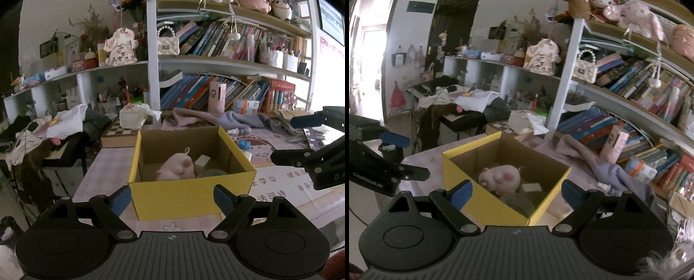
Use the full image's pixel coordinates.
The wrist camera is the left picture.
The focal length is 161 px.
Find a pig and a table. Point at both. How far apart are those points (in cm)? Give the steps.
Pig: at (175, 166), depth ≈ 37.9 cm
Table: at (100, 170), depth ≈ 46.8 cm
Difference across the image ≈ 23.5 cm
Depth difference = 46.8 − 37.9 = 8.9 cm
Straight-line distance = √(difference across the image² + depth difference²) = √(23.5² + 8.9²) = 25.1 cm
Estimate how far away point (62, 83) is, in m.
0.887
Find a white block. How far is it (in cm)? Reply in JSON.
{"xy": [202, 162], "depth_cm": 43.1}
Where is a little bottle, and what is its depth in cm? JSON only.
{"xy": [238, 130], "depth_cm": 65.1}
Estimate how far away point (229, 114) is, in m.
0.694
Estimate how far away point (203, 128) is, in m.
0.449
